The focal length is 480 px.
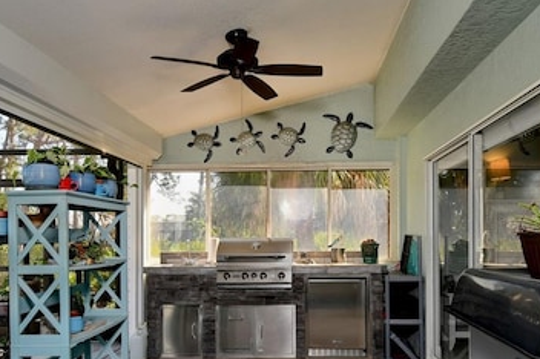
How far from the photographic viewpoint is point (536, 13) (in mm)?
2297

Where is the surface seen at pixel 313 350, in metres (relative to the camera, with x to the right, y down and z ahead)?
(0.45, 1.76, 4.81)

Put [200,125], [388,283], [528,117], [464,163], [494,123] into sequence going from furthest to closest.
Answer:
[200,125], [388,283], [464,163], [494,123], [528,117]

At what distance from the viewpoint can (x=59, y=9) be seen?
104 inches

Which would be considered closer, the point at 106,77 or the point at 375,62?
the point at 106,77

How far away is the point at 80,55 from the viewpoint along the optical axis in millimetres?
3233

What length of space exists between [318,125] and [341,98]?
39cm

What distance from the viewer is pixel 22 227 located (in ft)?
7.58

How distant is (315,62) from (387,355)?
2828 mm

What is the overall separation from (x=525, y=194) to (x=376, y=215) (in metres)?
2.79

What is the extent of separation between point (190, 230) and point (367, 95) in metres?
2.52

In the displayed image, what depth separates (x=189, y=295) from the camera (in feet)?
16.3

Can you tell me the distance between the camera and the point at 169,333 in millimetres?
4961

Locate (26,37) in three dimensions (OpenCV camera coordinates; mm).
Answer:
(-1378, -795, 2850)

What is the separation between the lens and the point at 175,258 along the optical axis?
5420mm

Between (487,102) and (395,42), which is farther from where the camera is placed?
(395,42)

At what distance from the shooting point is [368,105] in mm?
5513

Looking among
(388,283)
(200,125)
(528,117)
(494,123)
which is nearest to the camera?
(528,117)

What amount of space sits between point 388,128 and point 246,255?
1937mm

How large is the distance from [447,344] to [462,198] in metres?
1.32

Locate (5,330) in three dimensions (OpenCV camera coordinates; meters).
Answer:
(-1.37, 0.79, 2.47)

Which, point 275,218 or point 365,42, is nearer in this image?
point 365,42

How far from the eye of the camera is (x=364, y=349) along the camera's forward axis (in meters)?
4.77
